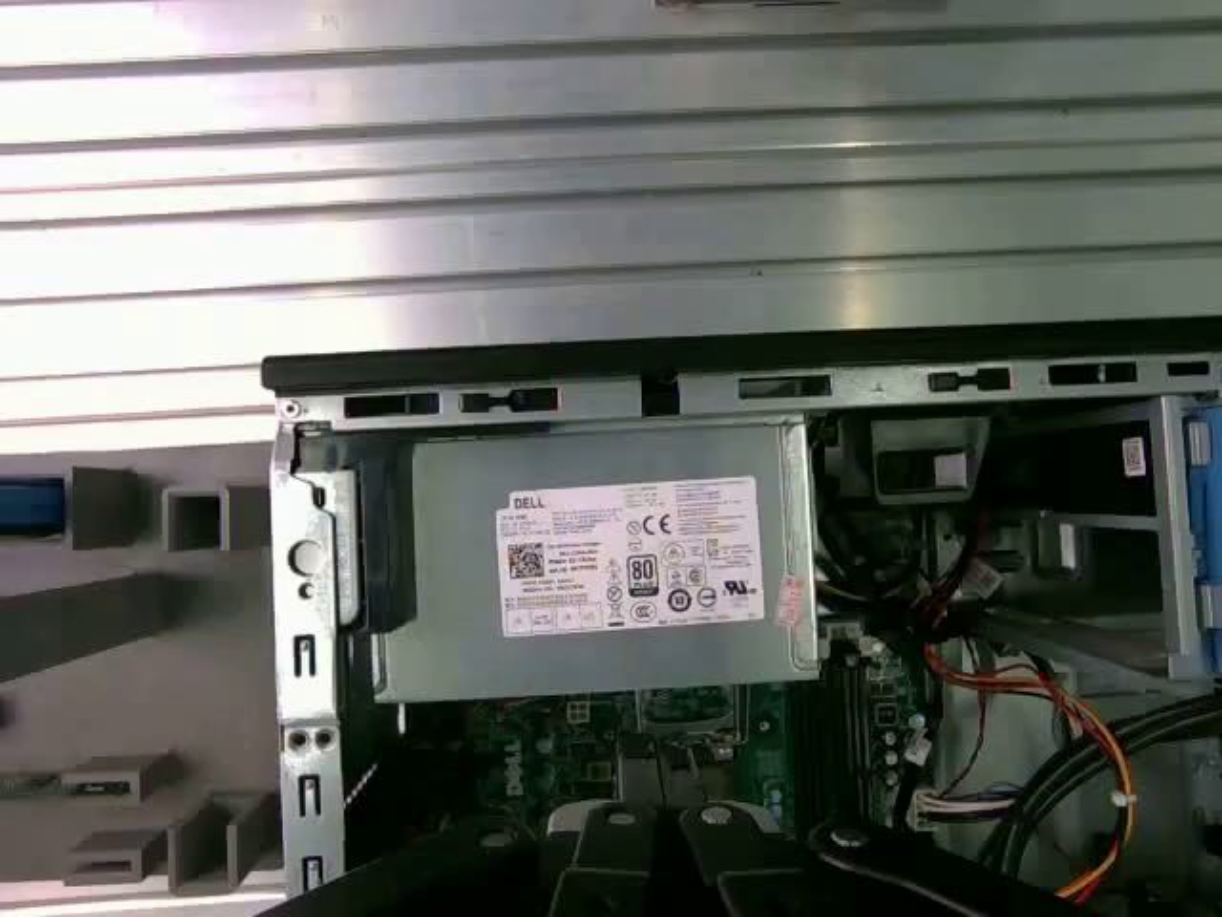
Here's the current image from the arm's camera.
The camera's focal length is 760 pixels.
Lengthwise, the power-supply box comes in at around 11.7 centimeters.
distance from the power-supply box @ (590,564) to the holder @ (109,581) is roughly 24.8 centimeters
Seen from the camera, the holder lies at a depth of 33.5 centimeters.
In reality, the power-supply box is 7.6 centimeters wide.
